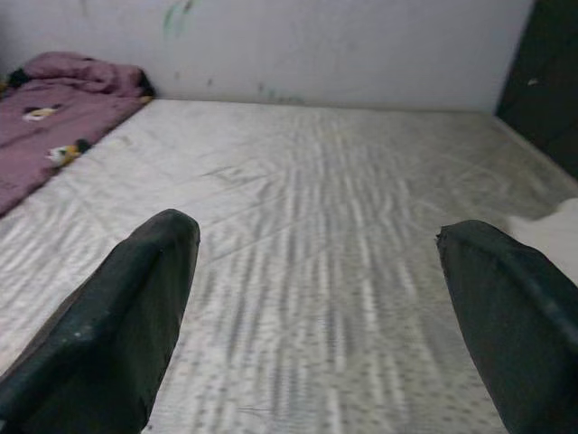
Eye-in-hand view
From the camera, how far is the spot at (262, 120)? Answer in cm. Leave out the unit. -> 122.4
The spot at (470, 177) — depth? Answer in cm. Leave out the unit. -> 95.4
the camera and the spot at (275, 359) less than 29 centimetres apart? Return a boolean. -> false
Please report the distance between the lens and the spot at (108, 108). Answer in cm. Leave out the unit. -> 118.0
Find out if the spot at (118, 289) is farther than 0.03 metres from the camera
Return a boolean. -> true
